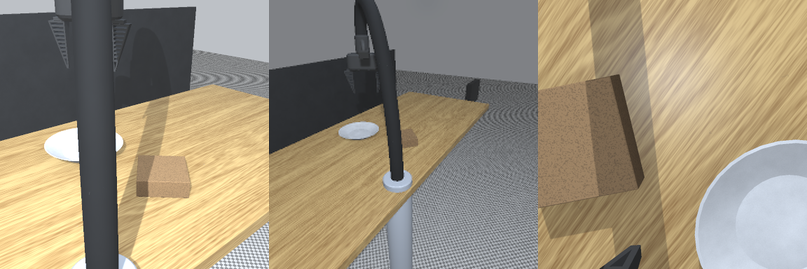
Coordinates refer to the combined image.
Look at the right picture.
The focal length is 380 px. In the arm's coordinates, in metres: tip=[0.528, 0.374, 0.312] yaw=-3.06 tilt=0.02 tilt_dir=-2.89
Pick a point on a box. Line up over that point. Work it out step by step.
Box: pixel (573, 141)
Going straight down, the gripper lands at: (726, 133)
Gap right in the image: about -0.128 m
Gap up in the image: about 0.003 m
Image right, in the arm's axes = (cos(yaw), sin(yaw)) = (cos(-3.06), sin(-3.06)) = (-0.997, -0.082)
Image up, in the arm's axes = (-sin(yaw), cos(yaw)) = (0.082, -0.997)
Move = gap right * image right + gap up * image up = -0.128 * (-0.997, -0.082) + 0.003 * (0.082, -0.997) = (0.128, 0.008) m
New position = tip + move = (0.528, 0.374) + (0.128, 0.008) = (0.656, 0.382) m
Distance to move = sqrt(0.128^2 + 0.008^2) = 0.128 m
Lined up already (within 0.02 m)? 0.128 >= 0.02, so no
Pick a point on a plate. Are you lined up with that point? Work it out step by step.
Plate: pixel (790, 210)
Going straight down, the gripper lands at: (726, 133)
Gap right in the image: about 0.060 m
Gap up in the image: about -0.077 m
Image right, in the arm's axes = (cos(yaw), sin(yaw)) = (cos(-3.06), sin(-3.06)) = (-0.997, -0.082)
Image up, in the arm's axes = (-sin(yaw), cos(yaw)) = (0.082, -0.997)
Move = gap right * image right + gap up * image up = 0.060 * (-0.997, -0.082) + (-0.077) * (0.082, -0.997) = (-0.066, 0.072) m
New position = tip + move = (0.528, 0.374) + (-0.066, 0.072) = (0.462, 0.446) m
Distance to move = sqrt((-0.066)^2 + 0.072^2) = 0.098 m
Lined up (within 0.02 m)? 0.098 >= 0.02, so no
